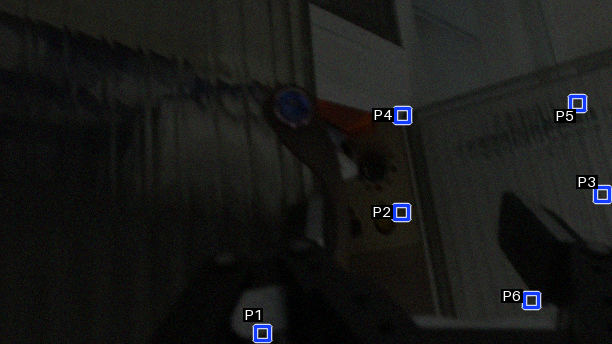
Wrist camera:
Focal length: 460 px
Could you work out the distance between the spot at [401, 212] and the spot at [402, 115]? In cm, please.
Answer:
About 8.3 cm.
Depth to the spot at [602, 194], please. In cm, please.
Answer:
About 30.7 cm.
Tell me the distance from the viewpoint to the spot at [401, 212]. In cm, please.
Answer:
About 38.5 cm.
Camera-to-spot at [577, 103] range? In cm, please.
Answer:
About 32.2 cm.
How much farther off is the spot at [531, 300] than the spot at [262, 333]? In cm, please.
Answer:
About 20.0 cm.
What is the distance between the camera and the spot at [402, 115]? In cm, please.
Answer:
About 38.8 cm.
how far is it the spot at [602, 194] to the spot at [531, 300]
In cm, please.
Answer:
About 8.9 cm.
